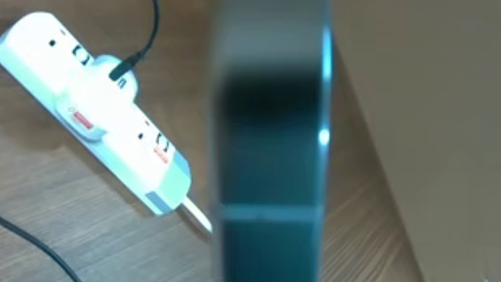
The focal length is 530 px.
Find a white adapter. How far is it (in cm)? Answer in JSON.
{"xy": [65, 76], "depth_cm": 43.3}
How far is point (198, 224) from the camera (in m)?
0.555
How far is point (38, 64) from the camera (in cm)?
41.9
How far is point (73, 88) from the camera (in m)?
0.422
